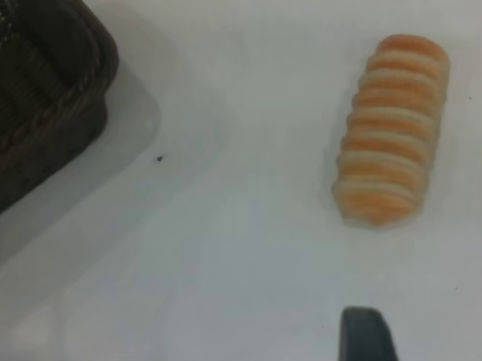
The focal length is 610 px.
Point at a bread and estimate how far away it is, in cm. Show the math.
Pixel: (393, 129)
Edges: (369, 224), (415, 36)
Apparent size = √((415 - 369)² + (224 - 36)²) = 194 px
Real size ≈ 14.4 cm
Distance from the camera = focal length × real size / apparent size = 610 × 14.4 / 194 = 45.3 cm
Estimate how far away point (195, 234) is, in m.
0.461
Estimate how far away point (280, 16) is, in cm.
52.5
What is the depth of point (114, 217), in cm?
47.8
